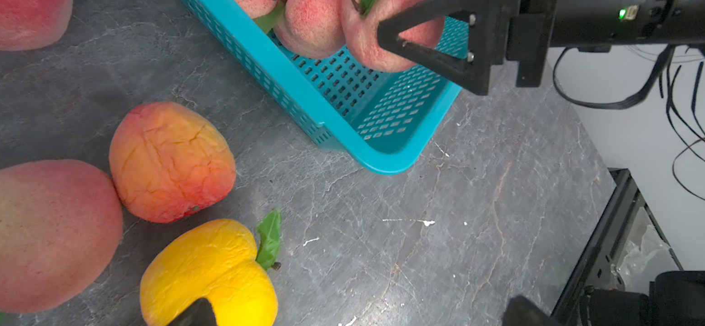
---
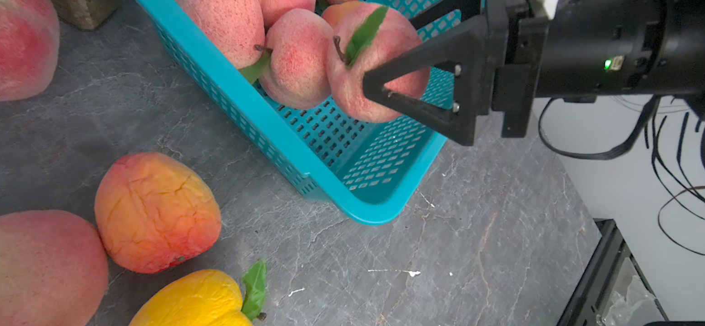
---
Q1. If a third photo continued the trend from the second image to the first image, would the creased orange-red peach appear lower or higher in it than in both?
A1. Higher

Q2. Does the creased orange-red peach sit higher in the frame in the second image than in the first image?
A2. No

